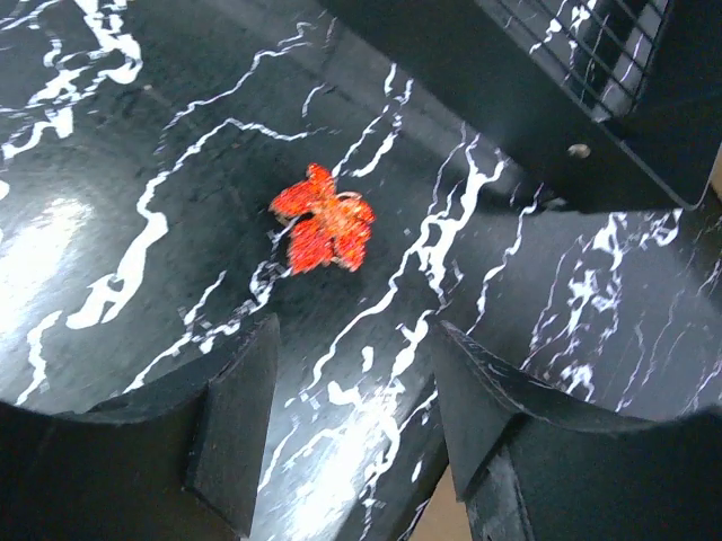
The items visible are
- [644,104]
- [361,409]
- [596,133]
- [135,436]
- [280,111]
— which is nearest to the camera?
[135,436]

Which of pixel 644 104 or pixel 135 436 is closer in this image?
pixel 135 436

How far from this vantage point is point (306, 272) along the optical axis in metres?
0.195

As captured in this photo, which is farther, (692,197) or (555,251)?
(555,251)

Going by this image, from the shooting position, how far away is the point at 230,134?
0.177m

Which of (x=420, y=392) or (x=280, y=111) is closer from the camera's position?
(x=280, y=111)

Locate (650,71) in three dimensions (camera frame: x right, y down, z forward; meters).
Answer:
(0.158, -0.112, 0.239)

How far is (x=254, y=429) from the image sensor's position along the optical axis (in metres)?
0.114

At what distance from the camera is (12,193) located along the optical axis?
153 millimetres

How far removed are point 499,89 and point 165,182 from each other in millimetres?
130

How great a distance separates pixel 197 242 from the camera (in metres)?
0.177

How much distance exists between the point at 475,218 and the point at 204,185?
130mm

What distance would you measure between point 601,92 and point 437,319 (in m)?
0.160

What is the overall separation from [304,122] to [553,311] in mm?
171

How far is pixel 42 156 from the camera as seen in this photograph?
155mm

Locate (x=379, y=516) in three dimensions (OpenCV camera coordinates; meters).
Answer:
(0.009, 0.123, 0.221)

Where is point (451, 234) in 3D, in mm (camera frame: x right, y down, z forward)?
(45, -20, 220)

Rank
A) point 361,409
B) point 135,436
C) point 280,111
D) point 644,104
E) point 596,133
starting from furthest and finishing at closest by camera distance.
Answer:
point 644,104 → point 361,409 → point 280,111 → point 596,133 → point 135,436

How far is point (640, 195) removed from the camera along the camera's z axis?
0.183m

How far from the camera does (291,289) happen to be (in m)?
0.193

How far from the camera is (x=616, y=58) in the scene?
9.76 inches

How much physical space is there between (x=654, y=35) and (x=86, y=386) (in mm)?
341

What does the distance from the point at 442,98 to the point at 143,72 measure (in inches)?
4.53
